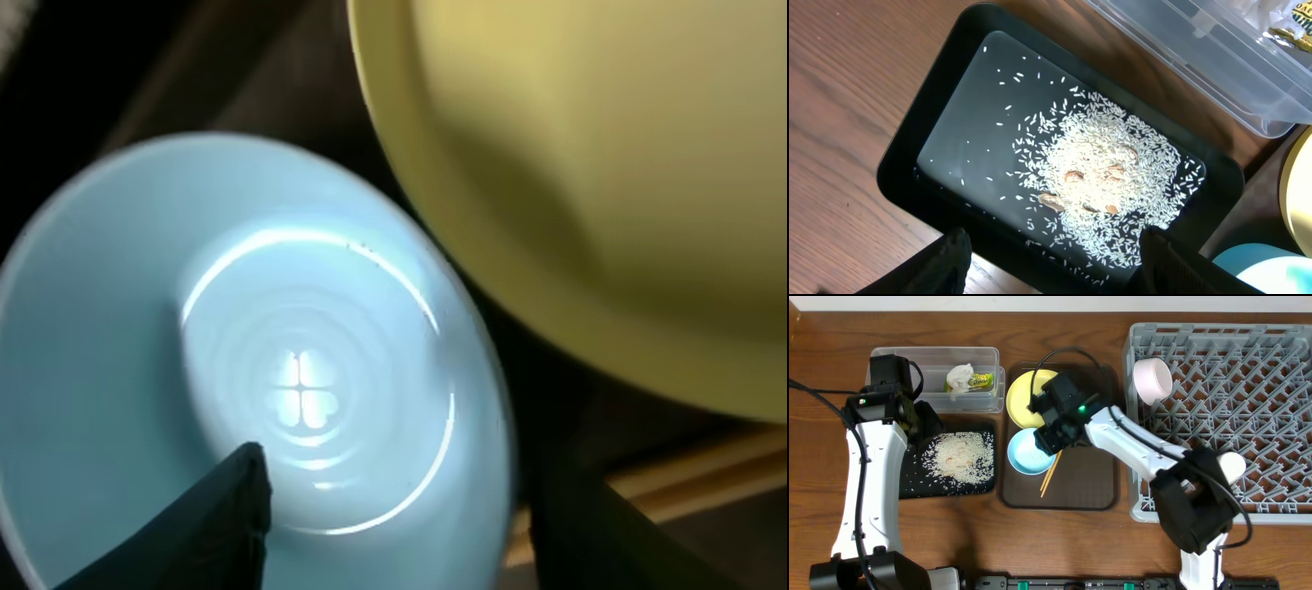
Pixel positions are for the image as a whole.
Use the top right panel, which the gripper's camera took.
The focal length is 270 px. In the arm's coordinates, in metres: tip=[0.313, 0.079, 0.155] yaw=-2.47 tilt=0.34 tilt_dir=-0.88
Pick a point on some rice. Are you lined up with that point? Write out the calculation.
Rice: pixel (1107, 176)
Spot straight below the gripper: (1053, 163)
Error right in the image ≈ 0.050 m
Error up in the image ≈ -0.010 m
Image right, in the arm's axes = (cos(yaw), sin(yaw)) = (cos(-2.47), sin(-2.47)) = (-0.783, -0.622)
Image up, in the arm's axes = (-sin(yaw), cos(yaw)) = (0.622, -0.783)
Move = error right · image right + error up · image up = 0.050 · (-0.783, -0.622) + (-0.010) · (0.622, -0.783) = (-0.045, -0.023) m
Target = tip + move = (0.313, 0.079) + (-0.045, -0.023) = (0.268, 0.056) m
Distance to move = √((-0.045)² + (-0.023)²) = 0.051 m
Lined up (within 0.02 m)? 0.051 ≥ 0.02, so no
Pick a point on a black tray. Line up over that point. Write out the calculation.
Black tray: pixel (936, 123)
Spot straight below the gripper: (1053, 163)
Error right in the image ≈ -0.113 m
Error up in the image ≈ 0.038 m
Image right, in the arm's axes = (cos(yaw), sin(yaw)) = (cos(-2.47), sin(-2.47)) = (-0.783, -0.622)
Image up, in the arm's axes = (-sin(yaw), cos(yaw)) = (0.622, -0.783)
Move = error right · image right + error up · image up = -0.113 · (-0.783, -0.622) + 0.038 · (0.622, -0.783) = (0.112, 0.041) m
Target = tip + move = (0.313, 0.079) + (0.112, 0.041) = (0.425, 0.120) m
Distance to move = √(0.112² + 0.041²) = 0.119 m
Lined up to begin with (within 0.02 m)? 0.119 ≥ 0.02, so no
